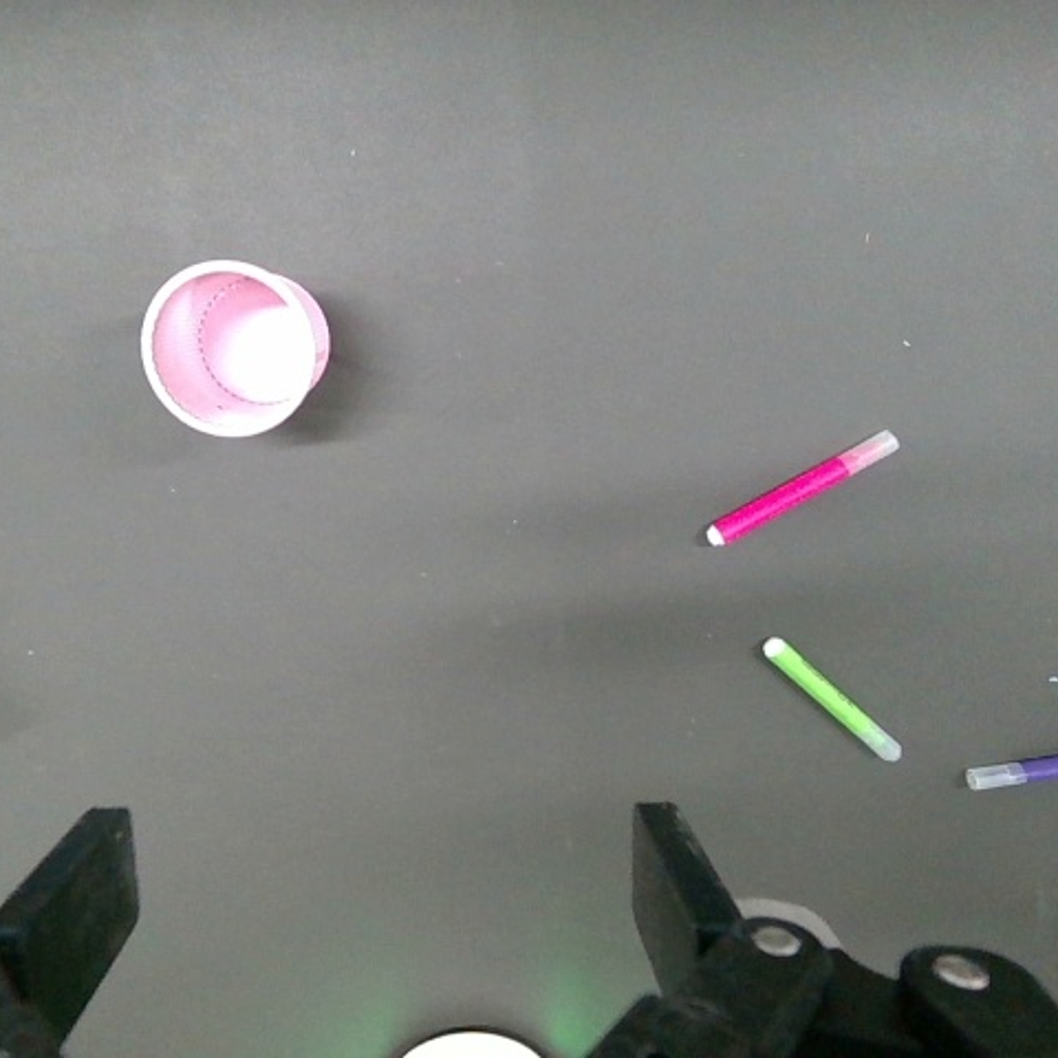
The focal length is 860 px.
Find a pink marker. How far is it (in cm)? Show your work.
Location: (867, 452)
Edges: (708, 539), (896, 437)
Size in pixels = √((896 − 708)² + (539 − 437)²) = 214 px
True size ≈ 13.8 cm
Distance = focal length × true size ÷ size in pixels = 860 × 13.8 ÷ 214 = 55.5 cm
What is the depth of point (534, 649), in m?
0.595
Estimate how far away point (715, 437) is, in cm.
55.6
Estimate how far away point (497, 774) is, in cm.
62.2
